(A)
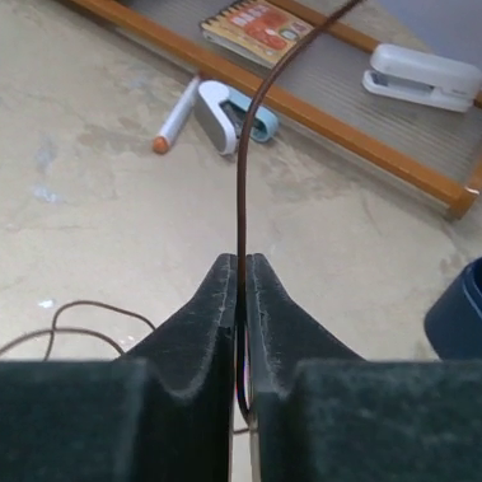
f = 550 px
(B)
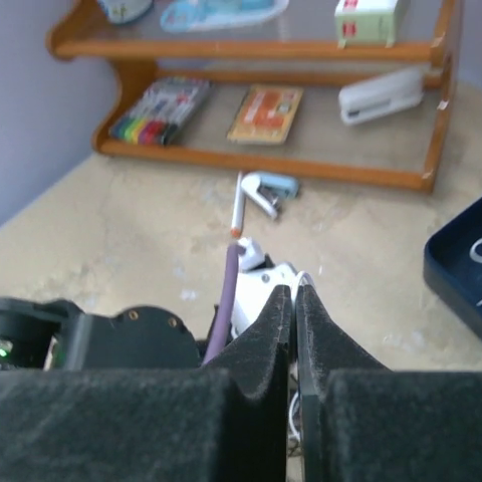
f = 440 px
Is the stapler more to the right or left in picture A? right
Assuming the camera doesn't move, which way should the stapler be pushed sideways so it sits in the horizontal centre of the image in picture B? left
